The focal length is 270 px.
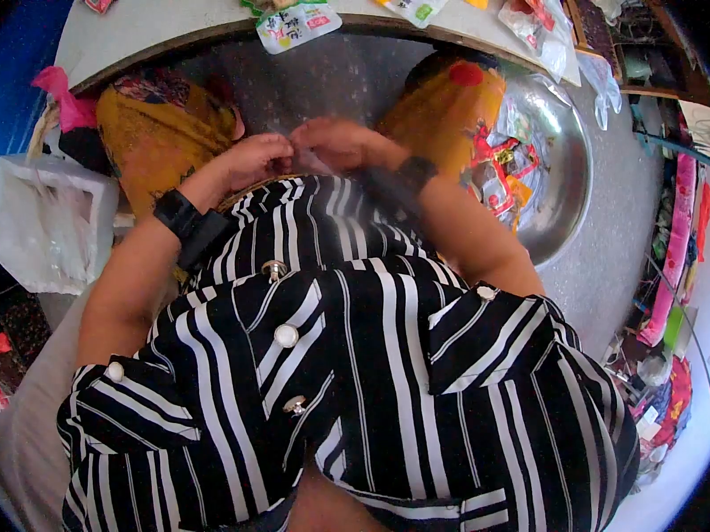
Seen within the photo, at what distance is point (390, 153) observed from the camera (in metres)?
0.302

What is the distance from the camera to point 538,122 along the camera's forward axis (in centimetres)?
74.1

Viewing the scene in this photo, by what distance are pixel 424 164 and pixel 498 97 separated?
16.1 centimetres

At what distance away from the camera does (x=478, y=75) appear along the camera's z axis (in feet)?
0.847

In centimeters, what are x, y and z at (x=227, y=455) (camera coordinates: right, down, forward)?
(-5.9, 9.0, 9.4)

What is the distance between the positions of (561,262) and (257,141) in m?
1.337

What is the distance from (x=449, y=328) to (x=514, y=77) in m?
0.933

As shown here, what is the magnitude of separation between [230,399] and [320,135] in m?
0.302

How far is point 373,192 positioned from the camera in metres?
0.291

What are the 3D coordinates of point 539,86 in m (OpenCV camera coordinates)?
(0.608, -0.574, 0.576)

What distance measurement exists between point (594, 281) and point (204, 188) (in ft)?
5.970

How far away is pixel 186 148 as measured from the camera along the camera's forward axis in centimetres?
26.8

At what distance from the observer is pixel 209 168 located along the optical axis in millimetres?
258

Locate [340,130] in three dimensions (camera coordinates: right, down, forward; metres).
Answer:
(-0.016, -0.166, 0.305)

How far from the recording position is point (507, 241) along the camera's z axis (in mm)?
255

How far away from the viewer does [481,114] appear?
0.277 m

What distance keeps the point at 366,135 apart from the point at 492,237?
189 mm

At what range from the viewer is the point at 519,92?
0.653 meters
